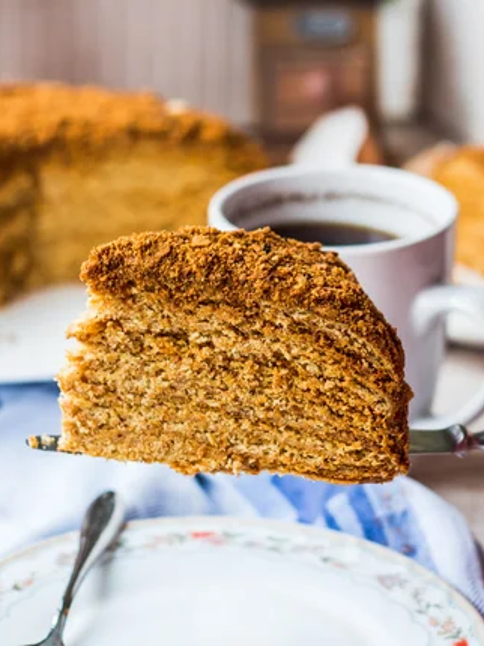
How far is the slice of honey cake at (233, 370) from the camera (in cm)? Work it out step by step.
Opposite edges: (58, 386), (409, 386)
Real size ≈ 9.8 cm
Apparent size = 409 - 58 = 351 px
Focal length ≈ 1480 px
Depth = focal length × real size / apparent size = 1480 × 9.8 / 351 = 41.3 cm
